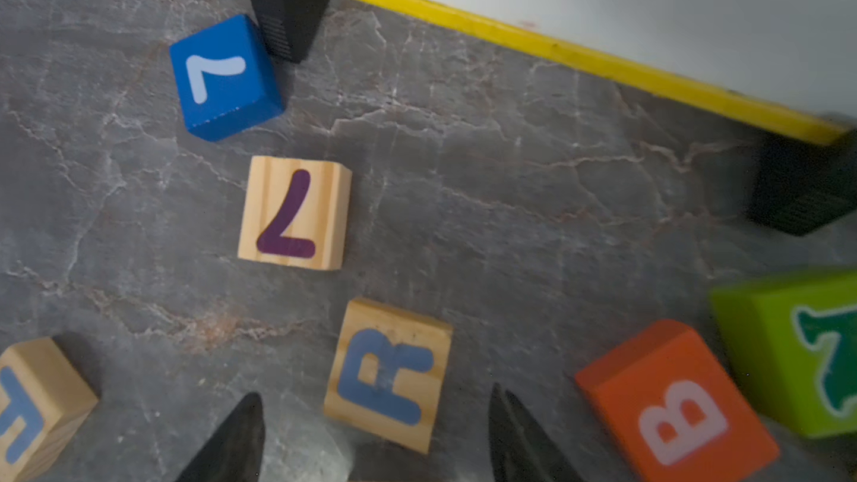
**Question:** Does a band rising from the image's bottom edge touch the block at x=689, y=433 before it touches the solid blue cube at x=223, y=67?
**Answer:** yes

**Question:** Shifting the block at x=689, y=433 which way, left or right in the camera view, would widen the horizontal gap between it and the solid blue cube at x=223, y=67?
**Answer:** right

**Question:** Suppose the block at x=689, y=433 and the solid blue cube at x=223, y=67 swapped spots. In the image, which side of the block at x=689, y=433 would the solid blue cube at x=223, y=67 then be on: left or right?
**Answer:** right

